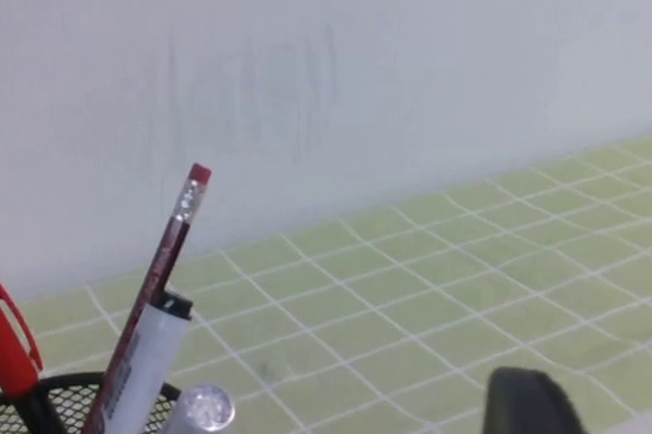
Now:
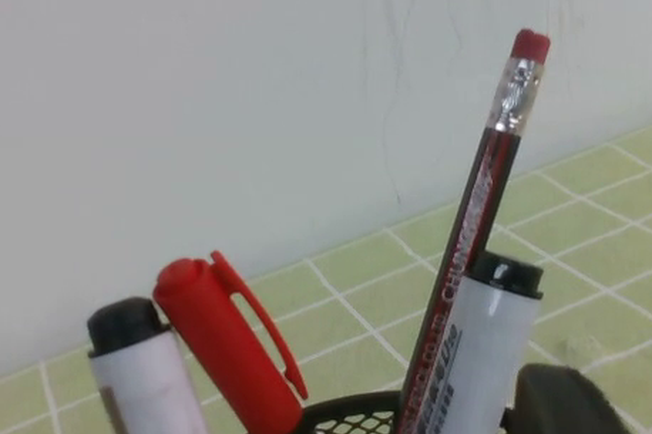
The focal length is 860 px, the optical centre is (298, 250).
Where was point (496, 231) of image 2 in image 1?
[240, 278]
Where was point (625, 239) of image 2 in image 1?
[330, 294]
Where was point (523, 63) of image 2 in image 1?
[194, 182]
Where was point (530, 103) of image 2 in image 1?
[197, 205]
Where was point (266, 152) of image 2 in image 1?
[61, 194]
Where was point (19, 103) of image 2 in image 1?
out of view
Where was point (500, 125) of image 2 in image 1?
[179, 217]
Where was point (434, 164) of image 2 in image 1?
[202, 219]
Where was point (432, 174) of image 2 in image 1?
[199, 226]
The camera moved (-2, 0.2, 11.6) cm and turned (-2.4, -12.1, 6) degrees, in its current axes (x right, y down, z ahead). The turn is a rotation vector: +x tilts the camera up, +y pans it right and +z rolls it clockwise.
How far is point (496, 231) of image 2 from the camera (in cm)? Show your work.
Same point in image 1: (240, 278)
Lens distortion: small
Corrected for the turn = (240, 278) rotated by (2.4, 12.1, -6) degrees = (424, 238)
Shift in x = 424 - 496 = -72 px
Pixels from centre = 424 - 298 = 126 px
Depth = (focal length · move right - pixels from centre · move ahead) / shift = (860 · (-2) - 126 · 11.6) / (-72) = (-1720 - 1461.6) / (-72) = -3181.6 / (-72) = 44.2 cm
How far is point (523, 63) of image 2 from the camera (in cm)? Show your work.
Same point in image 1: (194, 182)
Lens distortion: small
Corrected for the turn = (194, 182) rotated by (2.4, 12.1, -6) degrees = (368, 148)
Shift in x = 368 - 523 = -155 px
Pixels from centre = 368 - 298 = 70 px
Depth = (focal length · move right - pixels from centre · move ahead) / shift = (860 · (-2) - 70 · 11.6) / (-155) = (-1720 - 812) / (-155) = -2532 / (-155) = 16.3 cm
